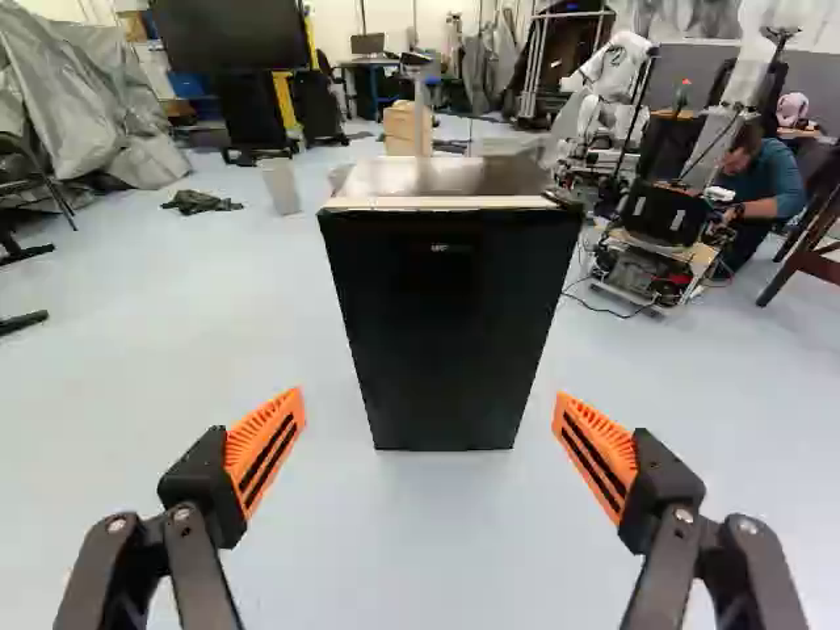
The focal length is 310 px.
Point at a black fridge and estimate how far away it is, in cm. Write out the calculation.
Location: (445, 322)
Endpoints: (339, 303), (557, 303)
Apparent size = 557 - 339 = 218 px
Actual size ≈ 45.4 cm
Distance from the camera = focal length · actual size / apparent size = 310 · 45.4 / 218 = 64.6 cm
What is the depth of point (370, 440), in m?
1.095
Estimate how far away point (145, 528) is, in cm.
10.3
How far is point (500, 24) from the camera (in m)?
6.437
